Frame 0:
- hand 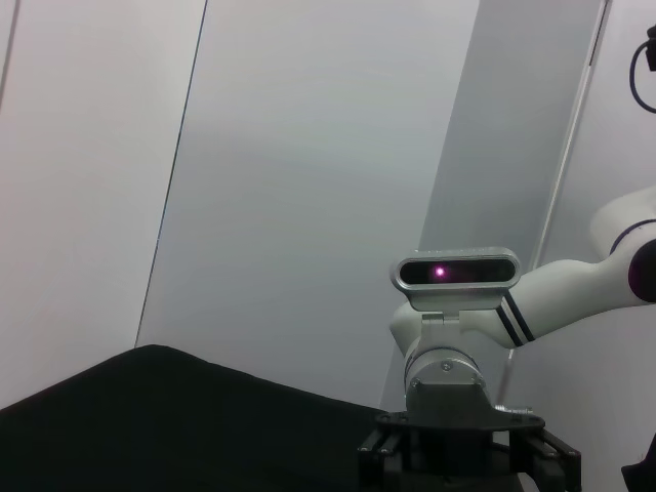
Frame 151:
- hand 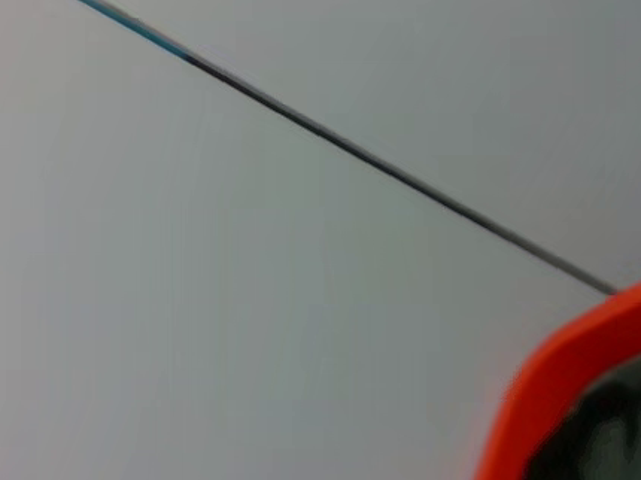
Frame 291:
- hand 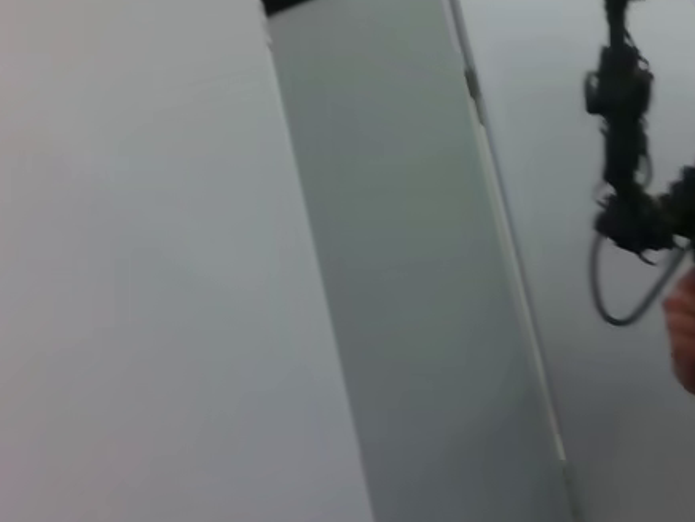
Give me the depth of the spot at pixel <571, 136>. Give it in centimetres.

145

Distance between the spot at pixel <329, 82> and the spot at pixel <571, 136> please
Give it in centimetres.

39

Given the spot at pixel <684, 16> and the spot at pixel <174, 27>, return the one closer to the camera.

spot at pixel <174, 27>

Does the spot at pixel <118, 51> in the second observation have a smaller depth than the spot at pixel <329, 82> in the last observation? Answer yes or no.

yes

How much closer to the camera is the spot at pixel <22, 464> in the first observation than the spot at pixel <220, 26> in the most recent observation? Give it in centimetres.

28

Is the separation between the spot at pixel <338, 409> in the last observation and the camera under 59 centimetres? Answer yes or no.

no

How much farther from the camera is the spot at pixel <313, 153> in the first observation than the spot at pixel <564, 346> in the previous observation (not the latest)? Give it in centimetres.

57

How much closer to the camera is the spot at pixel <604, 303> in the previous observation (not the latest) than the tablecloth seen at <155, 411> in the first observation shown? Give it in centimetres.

42

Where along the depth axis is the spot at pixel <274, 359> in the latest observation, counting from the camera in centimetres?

85

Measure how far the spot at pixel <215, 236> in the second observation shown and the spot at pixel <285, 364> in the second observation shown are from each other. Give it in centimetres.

5

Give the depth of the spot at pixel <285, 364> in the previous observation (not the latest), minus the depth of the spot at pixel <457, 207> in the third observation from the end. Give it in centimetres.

-121

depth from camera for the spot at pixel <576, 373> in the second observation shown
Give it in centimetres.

35

